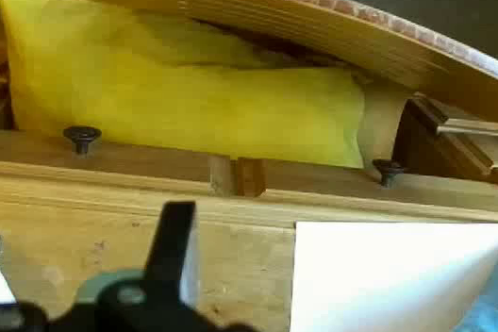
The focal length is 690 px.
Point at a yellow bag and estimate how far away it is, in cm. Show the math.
Location: (141, 74)
Edges: (9, 52), (357, 128)
Size in the image = sqrt((357 - 9)^2 + (128 - 52)^2) = 356 px
True size: about 36.6 cm
Depth = focal length * true size / size in the image = 690 * 36.6 / 356 = 70.9 cm
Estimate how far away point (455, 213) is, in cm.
53.4
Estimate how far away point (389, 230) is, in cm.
51.8
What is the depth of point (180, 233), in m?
0.138
